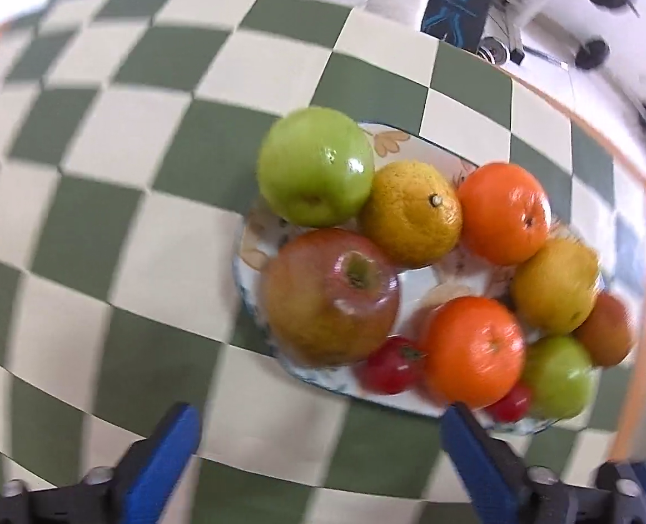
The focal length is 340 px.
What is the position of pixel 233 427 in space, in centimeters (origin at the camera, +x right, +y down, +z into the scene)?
(-5.7, 10.4, 19.3)

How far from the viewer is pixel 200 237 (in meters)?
0.21

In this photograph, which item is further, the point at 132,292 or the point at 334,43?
the point at 334,43

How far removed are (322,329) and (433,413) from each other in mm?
109

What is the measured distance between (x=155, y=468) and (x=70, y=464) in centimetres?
18.8

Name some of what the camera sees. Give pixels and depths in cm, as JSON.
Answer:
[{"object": "green-and-cream checkered tabletop", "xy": [64, 243], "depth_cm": 19.2}]

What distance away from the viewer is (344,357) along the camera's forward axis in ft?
0.52

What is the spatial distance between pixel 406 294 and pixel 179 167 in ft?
0.57

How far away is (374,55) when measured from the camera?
0.25 meters

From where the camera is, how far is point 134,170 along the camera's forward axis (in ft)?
0.68

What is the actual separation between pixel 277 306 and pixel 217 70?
194mm

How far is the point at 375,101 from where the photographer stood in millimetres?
242

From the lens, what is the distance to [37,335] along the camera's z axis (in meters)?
0.18

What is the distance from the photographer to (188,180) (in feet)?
0.69

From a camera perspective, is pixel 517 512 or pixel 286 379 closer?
pixel 517 512

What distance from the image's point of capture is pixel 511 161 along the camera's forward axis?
0.26 m

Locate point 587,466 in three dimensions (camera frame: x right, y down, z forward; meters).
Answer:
(0.291, 0.205, 0.233)
